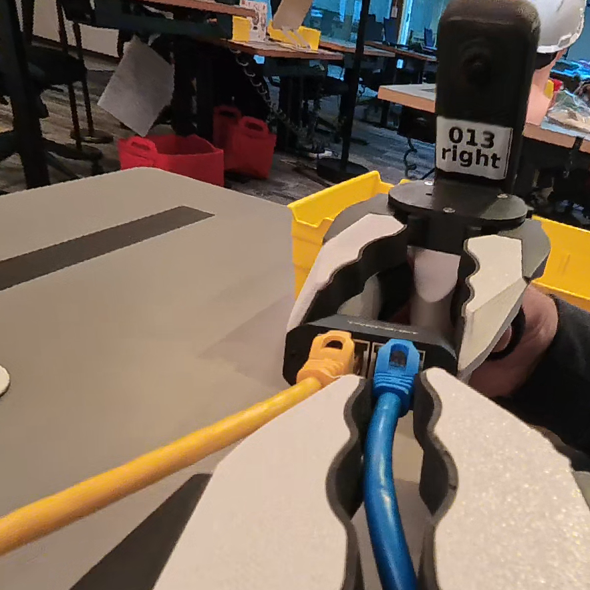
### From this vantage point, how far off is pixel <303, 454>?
0.095 metres

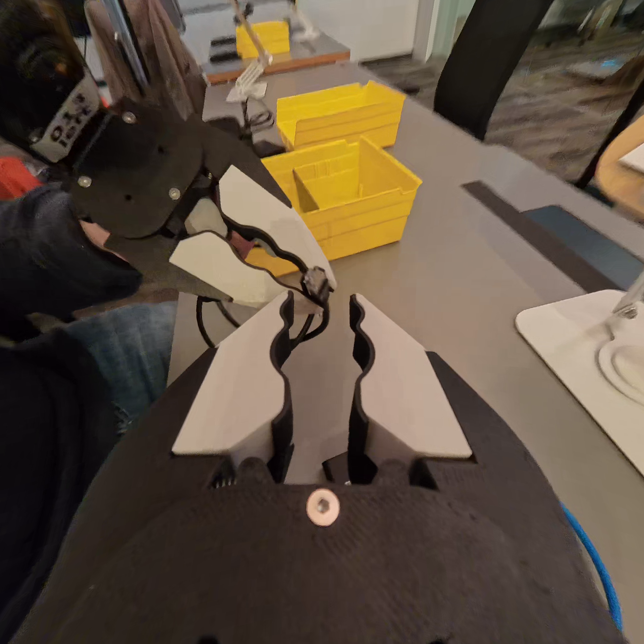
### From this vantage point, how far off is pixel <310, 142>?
0.667 metres

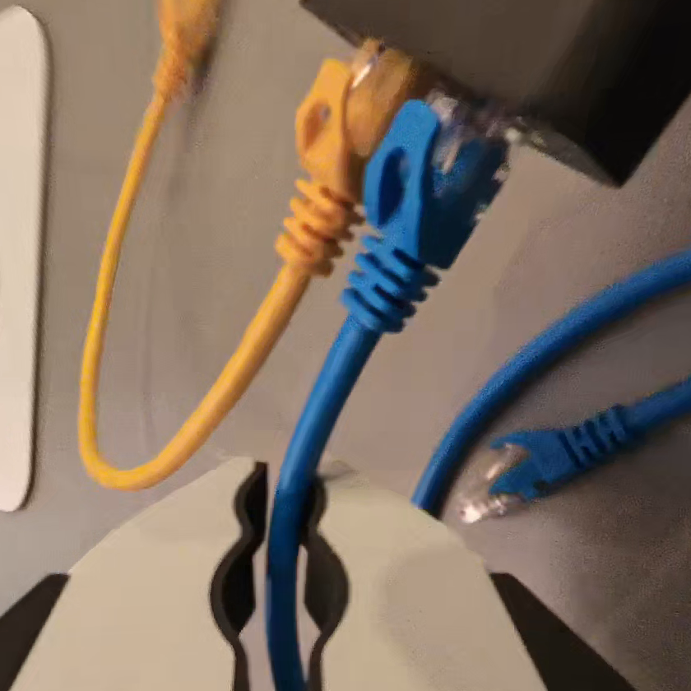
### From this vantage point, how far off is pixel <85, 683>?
0.067 metres

